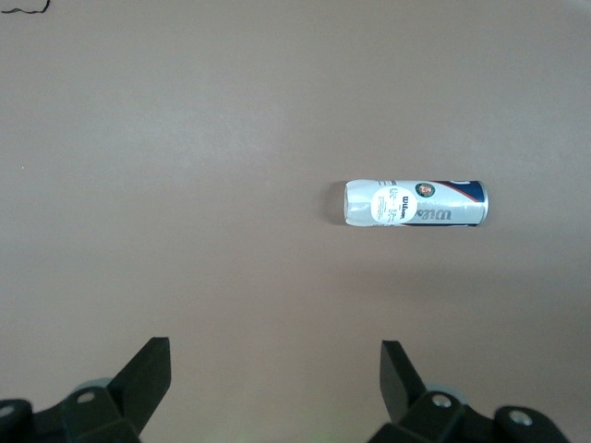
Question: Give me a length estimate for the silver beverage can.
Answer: Probably 21.6 centimetres.

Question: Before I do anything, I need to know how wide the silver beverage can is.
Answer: I'd estimate 6.8 centimetres.

